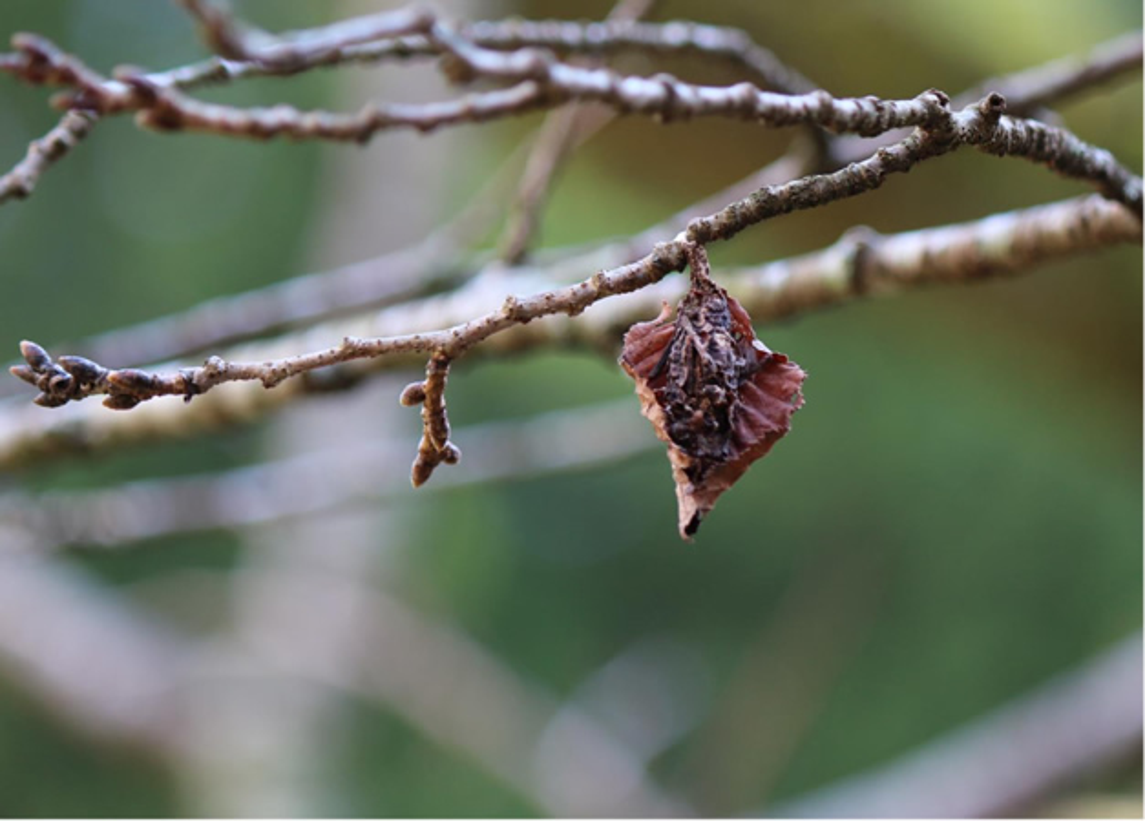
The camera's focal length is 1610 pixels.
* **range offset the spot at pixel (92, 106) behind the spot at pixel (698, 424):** 60 mm
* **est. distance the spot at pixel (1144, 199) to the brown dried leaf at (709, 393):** 120 mm
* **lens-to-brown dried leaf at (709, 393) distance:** 226 mm
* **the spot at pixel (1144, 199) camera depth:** 300 mm
